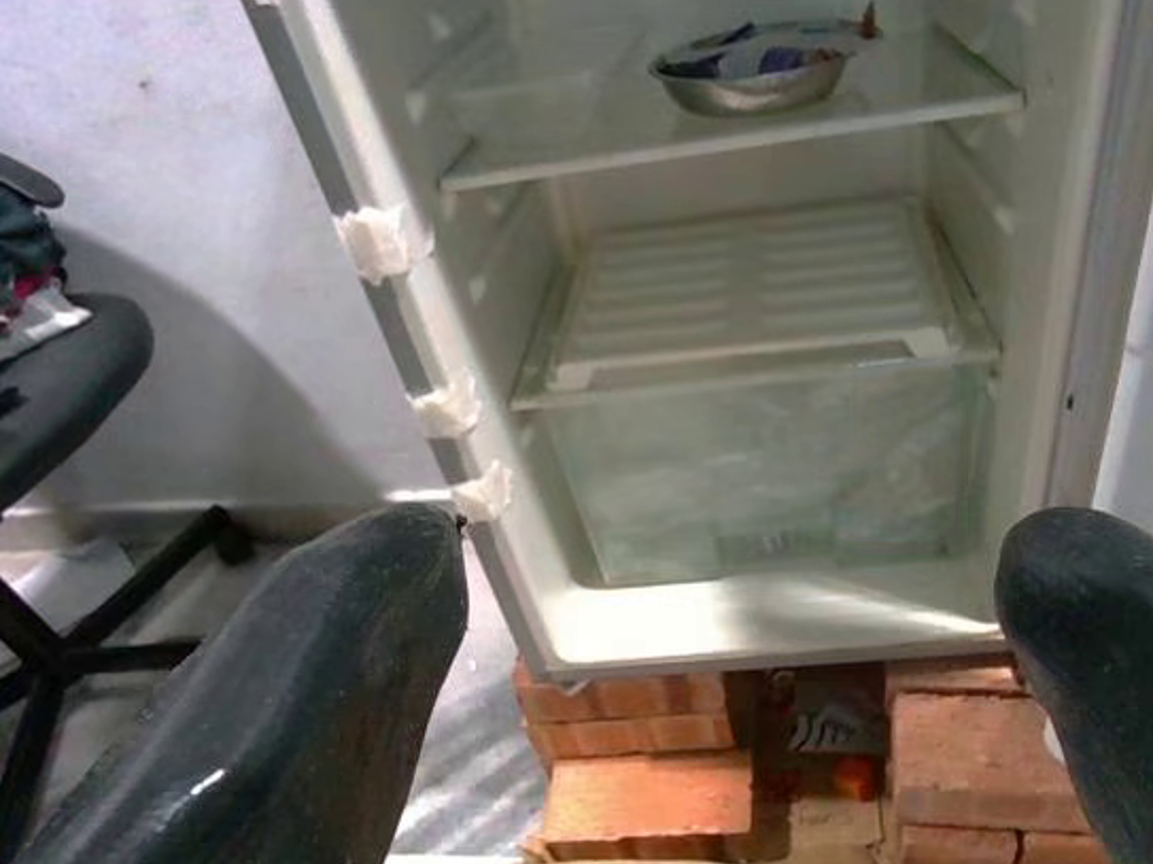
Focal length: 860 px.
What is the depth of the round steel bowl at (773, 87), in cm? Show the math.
Physical size ≈ 11.6 cm
Edges: (665, 87), (833, 87)
Apparent size = 833 - 665 = 168 px
Depth = focal length * physical size / apparent size = 860 * 11.6 / 168 = 59.4 cm
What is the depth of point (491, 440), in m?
0.661
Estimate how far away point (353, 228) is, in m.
0.516
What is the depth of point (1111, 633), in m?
0.080
